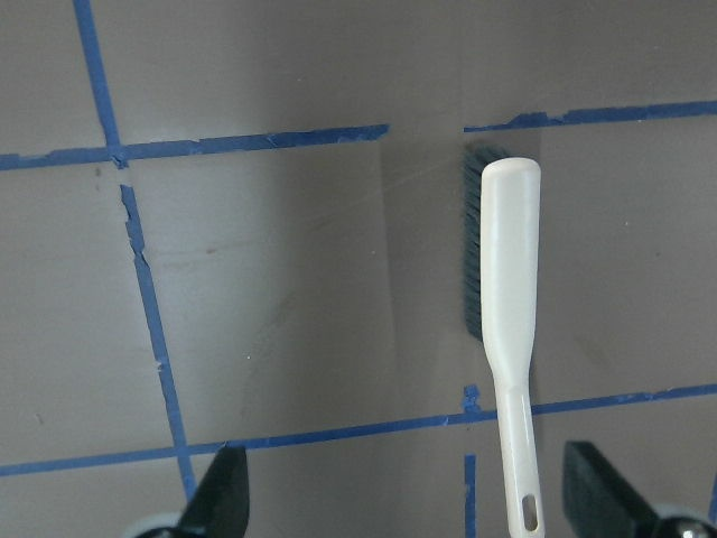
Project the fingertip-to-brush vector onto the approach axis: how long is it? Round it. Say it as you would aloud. eighteen centimetres
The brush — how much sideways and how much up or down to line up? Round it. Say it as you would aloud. seven centimetres to the right, nine centimetres up
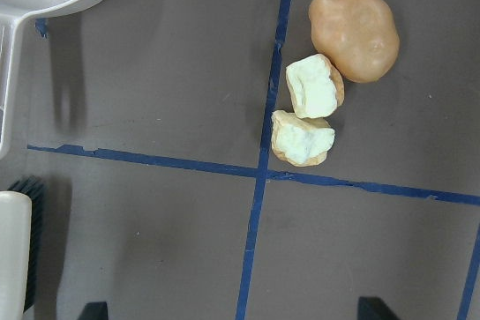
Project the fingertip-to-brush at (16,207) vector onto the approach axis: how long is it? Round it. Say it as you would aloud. twenty-three centimetres
